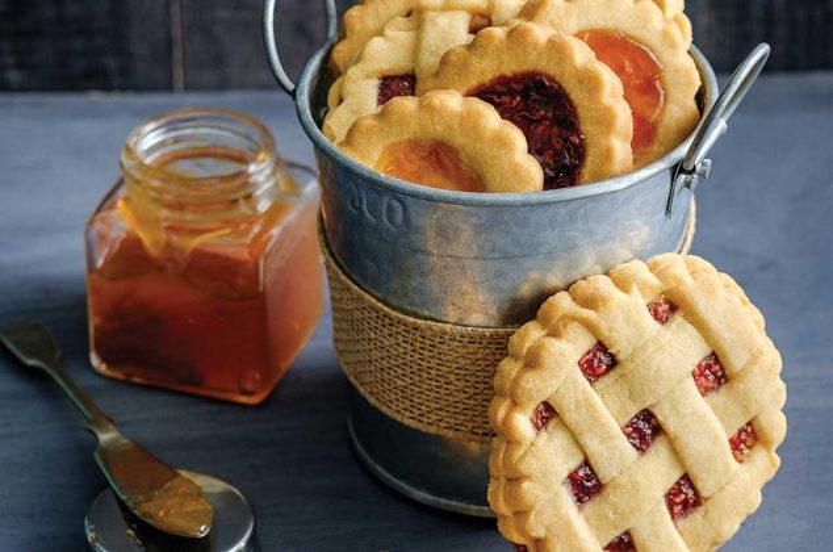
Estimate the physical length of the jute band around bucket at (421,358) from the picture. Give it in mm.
105 millimeters

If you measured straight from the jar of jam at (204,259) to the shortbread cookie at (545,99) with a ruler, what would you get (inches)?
5.3 inches

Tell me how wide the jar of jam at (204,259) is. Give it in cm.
7.4 centimeters

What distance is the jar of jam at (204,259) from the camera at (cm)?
62.4 centimeters

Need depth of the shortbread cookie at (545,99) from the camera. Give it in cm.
54.9 centimeters

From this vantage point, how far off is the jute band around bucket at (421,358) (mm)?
573 millimeters

